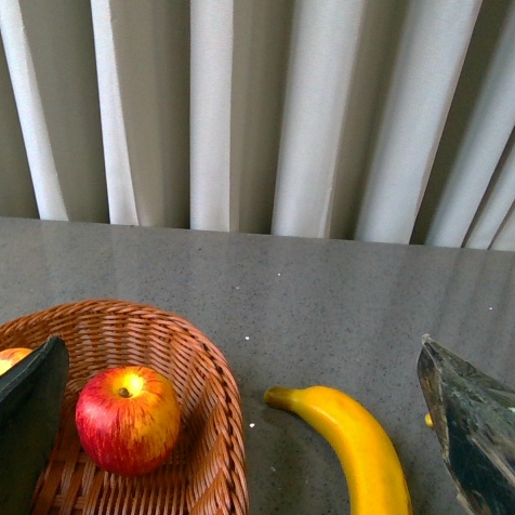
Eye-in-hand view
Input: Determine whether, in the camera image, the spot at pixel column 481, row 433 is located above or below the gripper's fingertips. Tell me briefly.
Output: In the camera image, the spot at pixel column 481, row 433 is below the gripper's fingertips.
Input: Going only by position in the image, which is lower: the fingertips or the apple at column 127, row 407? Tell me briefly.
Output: The apple at column 127, row 407 is lower in the image.
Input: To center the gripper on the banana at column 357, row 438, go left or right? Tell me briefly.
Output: Right for the banana at column 357, row 438.
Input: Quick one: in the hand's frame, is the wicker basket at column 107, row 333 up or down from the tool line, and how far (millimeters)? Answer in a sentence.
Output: Move 192 mm down.
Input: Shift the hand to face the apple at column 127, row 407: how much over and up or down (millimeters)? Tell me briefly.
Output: About 57 mm left and 158 mm down.
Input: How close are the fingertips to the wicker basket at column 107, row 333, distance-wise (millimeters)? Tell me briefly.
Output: 322 mm in a straight line.
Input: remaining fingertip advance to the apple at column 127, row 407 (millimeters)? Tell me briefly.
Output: 122 mm more.
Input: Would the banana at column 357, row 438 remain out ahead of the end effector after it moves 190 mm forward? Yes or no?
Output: No
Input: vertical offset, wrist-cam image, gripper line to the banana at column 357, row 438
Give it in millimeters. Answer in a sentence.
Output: Offset is 212 mm down.
